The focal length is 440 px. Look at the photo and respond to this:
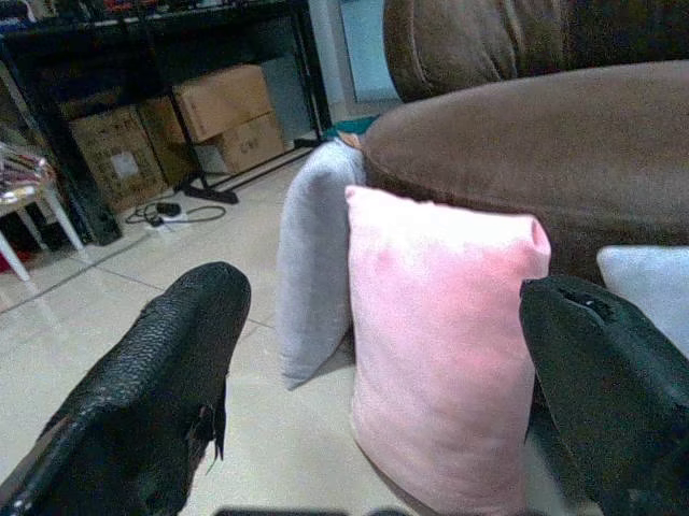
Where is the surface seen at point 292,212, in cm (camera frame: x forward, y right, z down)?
(66.8, -8.8, -7.1)

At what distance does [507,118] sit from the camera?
514 mm

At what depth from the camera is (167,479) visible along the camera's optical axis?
6.5 cm

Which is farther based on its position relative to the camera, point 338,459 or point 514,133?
point 338,459

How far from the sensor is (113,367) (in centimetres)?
6.1

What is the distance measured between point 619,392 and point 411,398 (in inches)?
16.74

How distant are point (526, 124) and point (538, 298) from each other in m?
0.457

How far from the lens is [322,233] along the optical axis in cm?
64.9

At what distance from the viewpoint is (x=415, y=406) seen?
470mm

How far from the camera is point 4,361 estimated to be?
1041mm

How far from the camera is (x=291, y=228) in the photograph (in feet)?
2.230

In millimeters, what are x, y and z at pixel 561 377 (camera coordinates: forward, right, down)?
(85, 41, 23)

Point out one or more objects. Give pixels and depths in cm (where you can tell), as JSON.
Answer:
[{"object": "pink pillow", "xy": [441, 332], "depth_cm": 42.1}, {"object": "white chair leg", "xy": [30, 225]}]

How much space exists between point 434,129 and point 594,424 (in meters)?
0.540

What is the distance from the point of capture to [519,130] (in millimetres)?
485

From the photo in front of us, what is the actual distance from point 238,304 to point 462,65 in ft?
2.681

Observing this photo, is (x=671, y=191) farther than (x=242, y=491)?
No

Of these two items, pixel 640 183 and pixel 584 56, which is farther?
pixel 584 56
